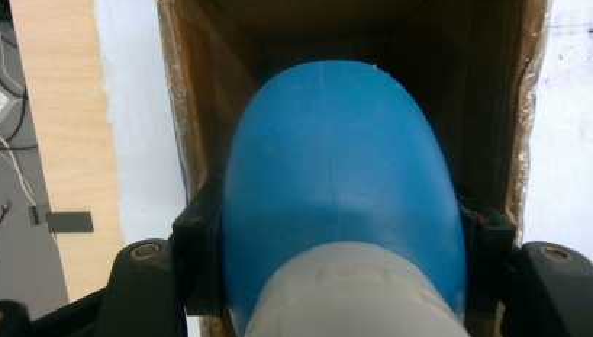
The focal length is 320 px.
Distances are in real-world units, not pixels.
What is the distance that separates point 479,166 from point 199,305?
86 mm

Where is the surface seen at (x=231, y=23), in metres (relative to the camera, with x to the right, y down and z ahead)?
(-0.032, -0.071, 0.155)

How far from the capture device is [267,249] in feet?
0.219

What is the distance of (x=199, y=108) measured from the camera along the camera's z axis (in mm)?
99

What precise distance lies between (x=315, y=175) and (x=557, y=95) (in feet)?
0.868

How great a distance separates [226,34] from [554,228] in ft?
0.954

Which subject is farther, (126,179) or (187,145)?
(126,179)

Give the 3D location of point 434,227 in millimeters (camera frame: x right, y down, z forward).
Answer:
(30, 13, 69)

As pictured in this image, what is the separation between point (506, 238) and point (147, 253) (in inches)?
3.17

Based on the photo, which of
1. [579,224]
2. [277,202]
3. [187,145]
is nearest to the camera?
[277,202]

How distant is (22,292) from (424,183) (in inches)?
62.29

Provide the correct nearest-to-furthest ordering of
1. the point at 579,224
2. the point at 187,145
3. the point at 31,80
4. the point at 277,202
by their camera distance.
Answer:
the point at 277,202 < the point at 187,145 < the point at 579,224 < the point at 31,80

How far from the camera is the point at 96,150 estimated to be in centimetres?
29.6

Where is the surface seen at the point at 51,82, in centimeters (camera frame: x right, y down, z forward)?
(-22.3, -7.9, 28.5)

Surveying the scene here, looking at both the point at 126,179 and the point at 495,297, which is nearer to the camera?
the point at 495,297

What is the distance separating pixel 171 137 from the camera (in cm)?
27.8

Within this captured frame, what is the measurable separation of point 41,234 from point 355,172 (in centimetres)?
140.6

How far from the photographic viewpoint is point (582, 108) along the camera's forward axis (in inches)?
9.37

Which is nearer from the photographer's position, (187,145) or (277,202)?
(277,202)

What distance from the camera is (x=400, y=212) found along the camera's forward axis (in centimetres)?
6.7

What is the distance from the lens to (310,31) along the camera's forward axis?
20.4cm

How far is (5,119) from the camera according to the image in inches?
40.40

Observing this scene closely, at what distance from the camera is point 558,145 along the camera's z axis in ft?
0.800
